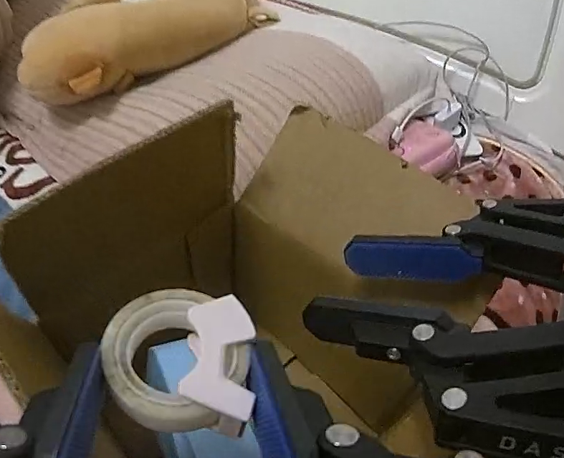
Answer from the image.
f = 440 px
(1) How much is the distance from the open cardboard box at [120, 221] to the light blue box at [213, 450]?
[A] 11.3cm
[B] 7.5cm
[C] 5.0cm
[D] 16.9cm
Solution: [A]
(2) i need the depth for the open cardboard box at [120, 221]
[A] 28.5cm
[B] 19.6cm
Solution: [B]
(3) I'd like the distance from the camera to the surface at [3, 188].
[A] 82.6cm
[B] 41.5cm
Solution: [B]
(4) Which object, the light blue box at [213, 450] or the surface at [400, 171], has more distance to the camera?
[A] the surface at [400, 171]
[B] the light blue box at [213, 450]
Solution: [A]
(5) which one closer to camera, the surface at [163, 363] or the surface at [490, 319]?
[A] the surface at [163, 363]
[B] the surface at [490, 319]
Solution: [A]
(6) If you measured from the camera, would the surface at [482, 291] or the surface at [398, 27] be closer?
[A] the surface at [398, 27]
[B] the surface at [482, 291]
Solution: [B]
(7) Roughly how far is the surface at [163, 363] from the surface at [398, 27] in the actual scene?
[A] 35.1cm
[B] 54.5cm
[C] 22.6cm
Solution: [B]
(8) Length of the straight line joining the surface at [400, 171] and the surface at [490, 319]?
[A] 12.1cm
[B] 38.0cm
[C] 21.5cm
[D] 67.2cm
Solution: [C]
